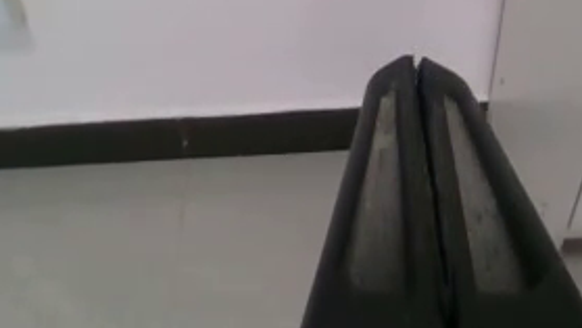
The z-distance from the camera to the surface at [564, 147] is 48.1 centimetres.
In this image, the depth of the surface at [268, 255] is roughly 63.9 centimetres.
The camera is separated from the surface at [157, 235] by 66.0 centimetres.
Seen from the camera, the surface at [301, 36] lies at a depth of 61.1 centimetres.
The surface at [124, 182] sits 69.7 centimetres from the camera.
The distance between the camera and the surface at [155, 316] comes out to 61.2 centimetres.
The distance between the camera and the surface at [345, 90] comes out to 65.4 centimetres.
